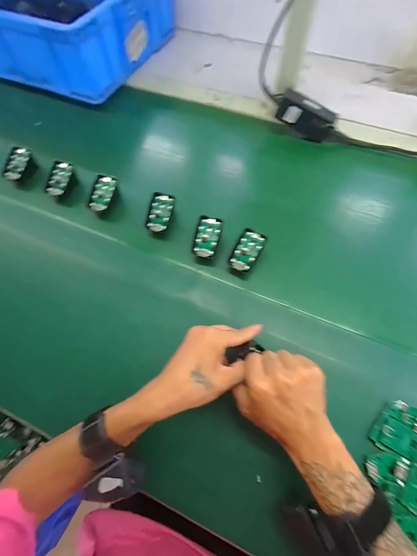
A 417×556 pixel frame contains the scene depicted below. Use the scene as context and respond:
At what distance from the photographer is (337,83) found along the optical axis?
2.182 feet

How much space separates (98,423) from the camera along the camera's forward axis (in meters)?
0.290

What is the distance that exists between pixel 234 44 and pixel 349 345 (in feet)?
2.693

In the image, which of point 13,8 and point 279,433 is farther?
point 13,8

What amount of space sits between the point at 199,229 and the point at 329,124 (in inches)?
13.39

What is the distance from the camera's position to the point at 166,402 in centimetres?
27.7

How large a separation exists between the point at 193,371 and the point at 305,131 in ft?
1.732

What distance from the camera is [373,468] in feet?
1.063

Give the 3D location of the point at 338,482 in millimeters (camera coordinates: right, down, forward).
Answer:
(127, 200, 261)

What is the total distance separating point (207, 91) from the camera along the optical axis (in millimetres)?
667

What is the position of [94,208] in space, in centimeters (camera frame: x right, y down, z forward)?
(-20.9, -12.6, 49.9)

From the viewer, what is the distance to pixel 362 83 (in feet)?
2.162

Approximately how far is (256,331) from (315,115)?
0.439 meters

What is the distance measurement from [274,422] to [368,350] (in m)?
0.461

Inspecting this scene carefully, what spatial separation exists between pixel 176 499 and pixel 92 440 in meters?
0.162

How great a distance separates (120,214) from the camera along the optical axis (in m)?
0.851

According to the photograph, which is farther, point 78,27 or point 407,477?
point 78,27

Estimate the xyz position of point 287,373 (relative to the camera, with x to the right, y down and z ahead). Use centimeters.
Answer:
(8.3, 10.1, 28.2)

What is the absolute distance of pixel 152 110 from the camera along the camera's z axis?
32.75 inches

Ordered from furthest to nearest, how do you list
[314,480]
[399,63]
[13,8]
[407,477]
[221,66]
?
[13,8]
[221,66]
[399,63]
[407,477]
[314,480]

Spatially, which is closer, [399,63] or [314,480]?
[314,480]

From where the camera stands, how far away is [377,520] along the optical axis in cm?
24.2

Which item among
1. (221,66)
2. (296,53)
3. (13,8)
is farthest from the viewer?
(13,8)
